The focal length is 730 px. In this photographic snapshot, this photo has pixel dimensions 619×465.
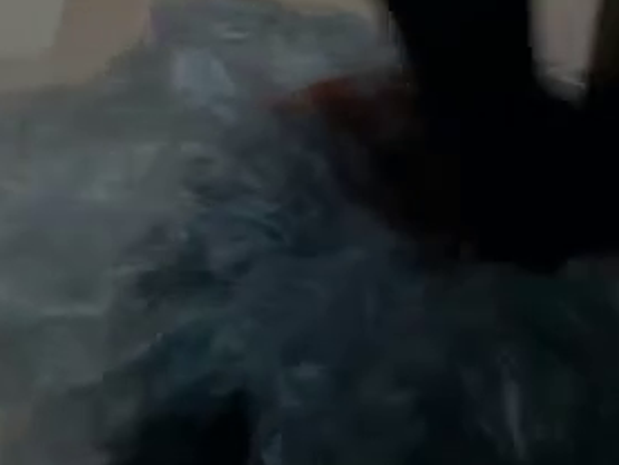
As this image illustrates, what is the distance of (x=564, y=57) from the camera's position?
221 millimetres

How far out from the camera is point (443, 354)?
0.089 meters

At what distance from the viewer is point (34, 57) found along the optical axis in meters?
0.213

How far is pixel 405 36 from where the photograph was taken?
0.076m
